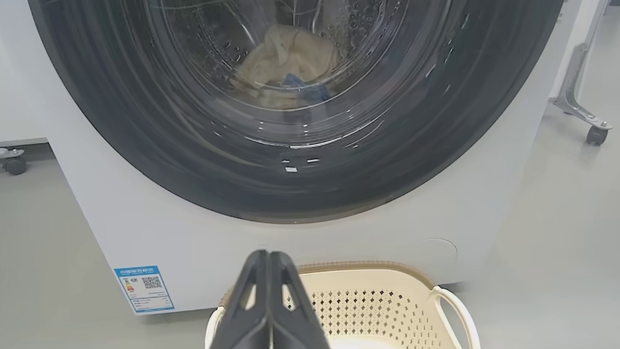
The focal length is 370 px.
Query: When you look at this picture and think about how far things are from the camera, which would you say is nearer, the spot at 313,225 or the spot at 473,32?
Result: the spot at 473,32
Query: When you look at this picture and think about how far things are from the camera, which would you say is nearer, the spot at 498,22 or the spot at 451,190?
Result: the spot at 498,22
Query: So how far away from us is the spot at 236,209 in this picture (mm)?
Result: 453 mm
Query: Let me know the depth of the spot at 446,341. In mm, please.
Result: 417 mm
